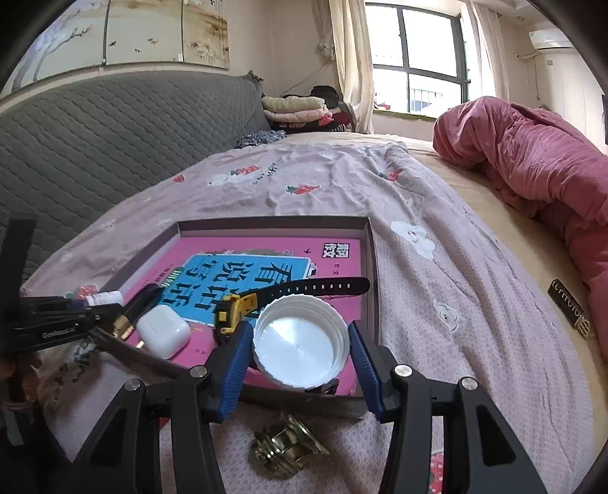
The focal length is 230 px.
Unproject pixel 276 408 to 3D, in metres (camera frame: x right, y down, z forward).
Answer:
(-0.017, 0.095, 0.135)

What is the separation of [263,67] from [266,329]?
9.020 feet

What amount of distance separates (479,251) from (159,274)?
444 mm

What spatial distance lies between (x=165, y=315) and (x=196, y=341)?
3.7 centimetres

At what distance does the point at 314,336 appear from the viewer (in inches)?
4.66

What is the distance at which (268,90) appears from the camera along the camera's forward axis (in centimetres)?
195.9

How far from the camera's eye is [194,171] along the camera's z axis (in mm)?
720

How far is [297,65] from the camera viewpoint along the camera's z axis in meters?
1.97

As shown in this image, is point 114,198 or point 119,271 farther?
point 114,198

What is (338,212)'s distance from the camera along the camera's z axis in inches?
15.39

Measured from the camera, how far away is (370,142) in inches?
44.68

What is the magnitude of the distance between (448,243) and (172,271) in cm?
37.7

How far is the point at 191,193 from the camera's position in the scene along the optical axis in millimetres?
542

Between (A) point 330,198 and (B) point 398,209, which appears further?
(A) point 330,198

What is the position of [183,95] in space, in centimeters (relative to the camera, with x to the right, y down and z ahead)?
(-58.5, -84.3, 81.3)

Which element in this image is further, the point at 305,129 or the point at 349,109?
the point at 349,109

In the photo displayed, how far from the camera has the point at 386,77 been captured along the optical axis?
2.33 meters

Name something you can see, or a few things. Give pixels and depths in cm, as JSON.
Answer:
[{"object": "wide white lid", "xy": [300, 344], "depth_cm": 11.5}, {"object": "yellow-and-black watch", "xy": [243, 304], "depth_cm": 17.6}, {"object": "brass fitting", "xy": [284, 448], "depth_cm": 9.5}]
